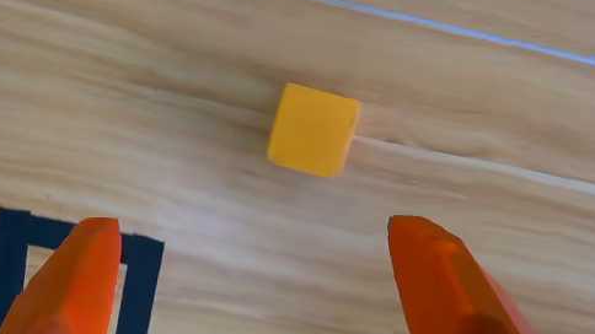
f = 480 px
Q: In this image, is the yellow cube narrower than 2 cm? Answer yes or no.
A: no
